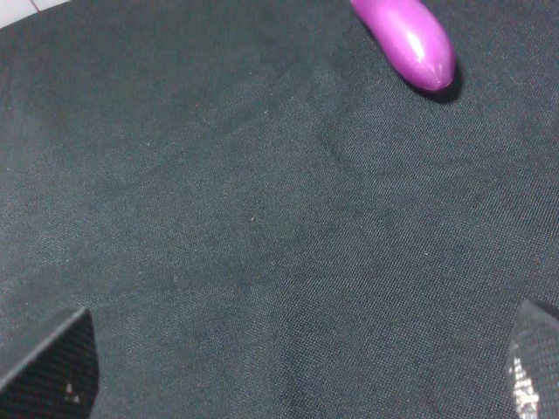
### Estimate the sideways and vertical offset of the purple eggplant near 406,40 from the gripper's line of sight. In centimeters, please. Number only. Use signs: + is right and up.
(9.9, 3.4)

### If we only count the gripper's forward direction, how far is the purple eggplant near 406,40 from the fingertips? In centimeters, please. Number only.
35.6

